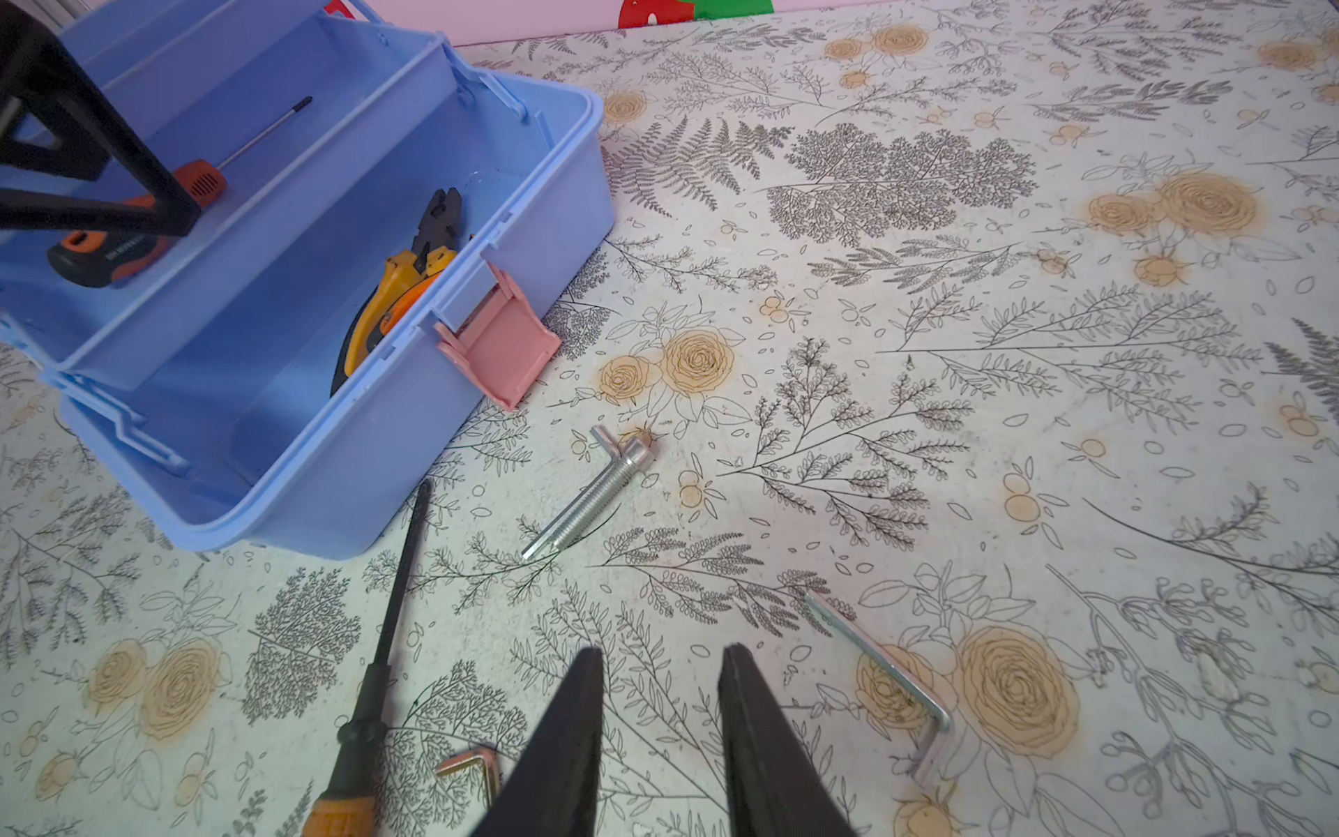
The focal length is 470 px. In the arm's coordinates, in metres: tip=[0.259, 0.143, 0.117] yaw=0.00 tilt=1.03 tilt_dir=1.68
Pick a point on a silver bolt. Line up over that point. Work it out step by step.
Silver bolt: pixel (630, 457)
Spot straight below the gripper: (702, 694)
Error right in the picture: about -0.029 m
Error up in the picture: about 0.091 m
Picture right, in the arm's axes = (cos(yaw), sin(yaw)) = (cos(0.00), sin(0.00)) = (1.000, 0.000)
Picture up, in the arm's axes = (-sin(yaw), cos(yaw)) = (0.000, 1.000)
Move = error right * picture right + error up * picture up = -0.029 * (1.000, 0.000) + 0.091 * (0.000, 1.000) = (-0.029, 0.091) m
Target = tip + move = (0.259, 0.143) + (-0.029, 0.091) = (0.230, 0.234) m
Distance to move = sqrt((-0.029)^2 + 0.091^2) = 0.096 m
Lined up before moving (within 0.02 m)? 0.096 >= 0.02, so no
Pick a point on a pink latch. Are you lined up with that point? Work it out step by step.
Pink latch: pixel (504, 347)
Spot straight below the gripper: (702, 694)
Error right in the picture: about -0.093 m
Error up in the picture: about 0.148 m
Picture right, in the arm's axes = (cos(yaw), sin(yaw)) = (cos(0.00), sin(0.00)) = (1.000, 0.000)
Picture up, in the arm's axes = (-sin(yaw), cos(yaw)) = (0.000, 1.000)
Move = error right * picture right + error up * picture up = -0.093 * (1.000, 0.000) + 0.148 * (0.000, 1.000) = (-0.093, 0.148) m
Target = tip + move = (0.259, 0.143) + (-0.093, 0.148) = (0.166, 0.291) m
Distance to move = sqrt((-0.093)^2 + 0.148^2) = 0.175 m
Lined up (within 0.02 m)? 0.175 >= 0.02, so no
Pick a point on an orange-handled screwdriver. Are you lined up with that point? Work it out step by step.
Orange-handled screwdriver: pixel (114, 263)
Spot straight below the gripper: (702, 694)
Error right in the picture: about -0.276 m
Error up in the picture: about 0.174 m
Picture right, in the arm's axes = (cos(yaw), sin(yaw)) = (cos(0.00), sin(0.00)) = (1.000, 0.000)
Picture up, in the arm's axes = (-sin(yaw), cos(yaw)) = (0.000, 1.000)
Move = error right * picture right + error up * picture up = -0.276 * (1.000, 0.000) + 0.174 * (0.000, 1.000) = (-0.276, 0.174) m
Target = tip + move = (0.259, 0.143) + (-0.276, 0.174) = (-0.017, 0.317) m
Distance to move = sqrt((-0.276)^2 + 0.174^2) = 0.326 m
Lined up (within 0.02 m)? 0.326 >= 0.02, so no
